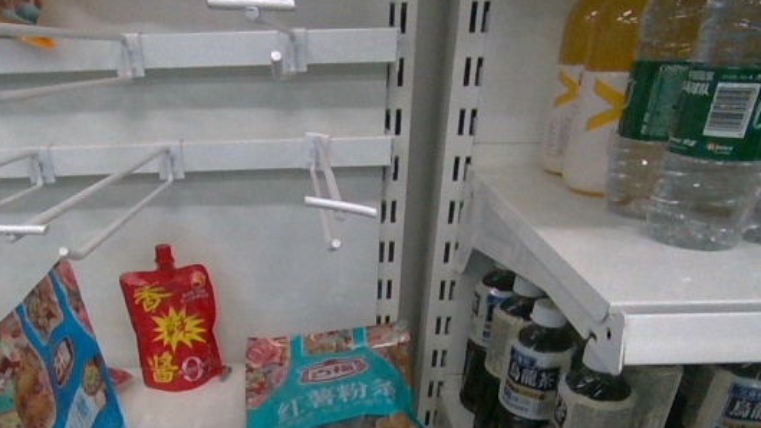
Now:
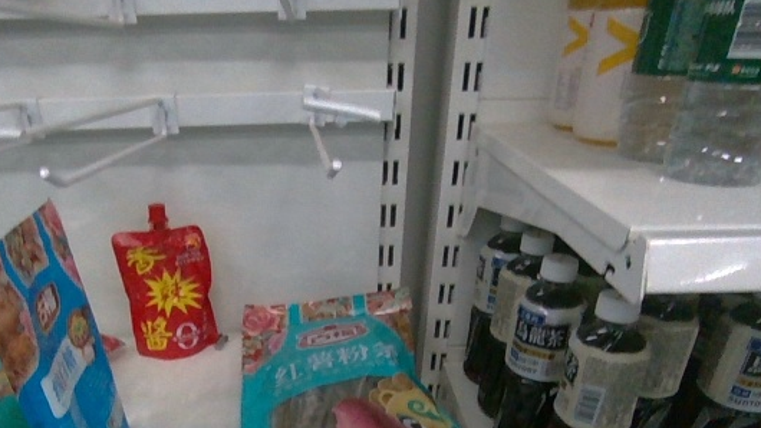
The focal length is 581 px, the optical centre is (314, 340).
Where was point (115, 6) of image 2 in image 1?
[124, 61]
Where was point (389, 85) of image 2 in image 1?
[387, 130]
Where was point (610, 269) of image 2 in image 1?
[593, 336]
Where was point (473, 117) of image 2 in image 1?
[468, 159]
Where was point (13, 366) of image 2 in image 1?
[32, 423]
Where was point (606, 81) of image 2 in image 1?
[594, 137]
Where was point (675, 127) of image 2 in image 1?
[657, 191]
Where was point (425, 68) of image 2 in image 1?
[423, 108]
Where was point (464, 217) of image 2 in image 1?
[460, 254]
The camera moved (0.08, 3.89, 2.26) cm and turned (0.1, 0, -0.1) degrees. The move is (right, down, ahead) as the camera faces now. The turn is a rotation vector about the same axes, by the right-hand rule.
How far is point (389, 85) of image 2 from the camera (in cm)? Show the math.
In image 1: (387, 130)
Lens distortion: small
Without the rotation = (387, 130) rotated by (-0.1, 0, 0.1) degrees = (387, 131)
Parallax in y = 131 − 85 = 46 px
Pixels from centre = 131 − 340 = -209 px
Depth = (focal length × move down − pixels from centre × move ahead) / parallax = (581 × 3.89 − (-209) × 2.26) / 46 = (2260.09 − (-472.34)) / 46 = 2732.43 / 46 = 59.4 cm
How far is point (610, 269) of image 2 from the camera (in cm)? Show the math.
In image 1: (593, 336)
Lens distortion: small
Without the rotation = (593, 336) rotated by (-0.1, 0, 0.1) degrees = (593, 338)
Parallax in y = 338 − 269 = 69 px
Pixels from centre = 338 − 340 = -2 px
Depth = (focal length × move down − pixels from centre × move ahead) / parallax = (581 × 3.89 − (-2) × 2.26) / 69 = (2260.09 − (-4.52)) / 69 = 2264.61 / 69 = 32.8 cm
